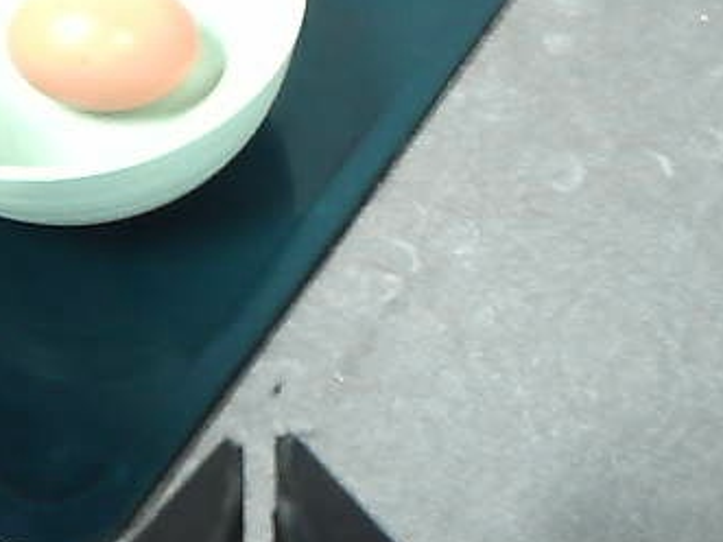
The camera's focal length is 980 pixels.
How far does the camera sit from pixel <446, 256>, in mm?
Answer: 301 mm
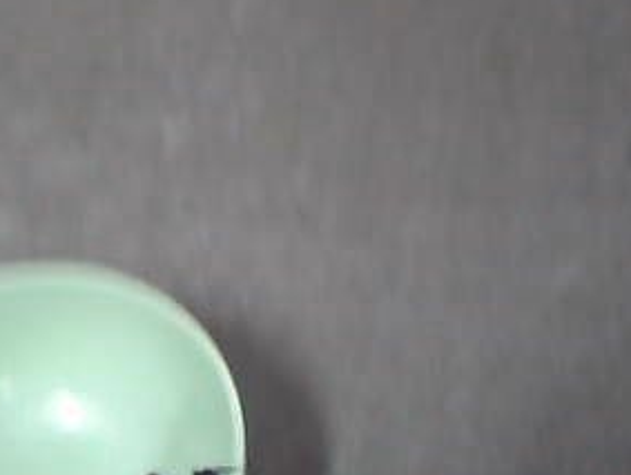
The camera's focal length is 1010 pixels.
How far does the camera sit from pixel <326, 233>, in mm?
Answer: 398 mm
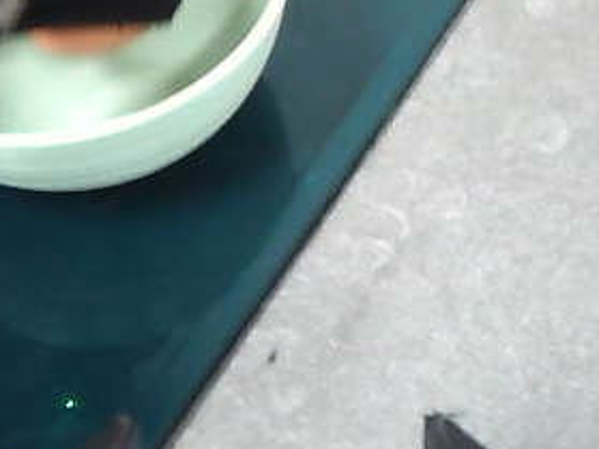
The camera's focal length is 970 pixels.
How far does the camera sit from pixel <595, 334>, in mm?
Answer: 277 mm
